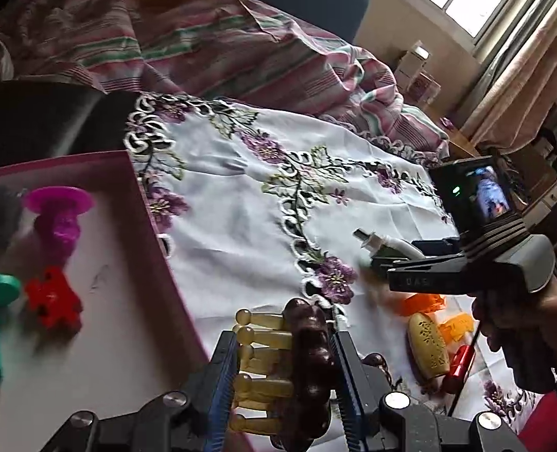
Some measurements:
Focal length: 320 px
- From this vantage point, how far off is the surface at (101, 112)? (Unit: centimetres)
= 34.4
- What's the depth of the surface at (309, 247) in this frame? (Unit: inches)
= 12.8
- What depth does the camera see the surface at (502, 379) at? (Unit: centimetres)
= 30.9
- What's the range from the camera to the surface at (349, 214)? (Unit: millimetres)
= 404
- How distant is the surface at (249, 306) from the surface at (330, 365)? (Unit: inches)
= 6.1
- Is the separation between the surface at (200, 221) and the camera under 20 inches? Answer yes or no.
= Yes
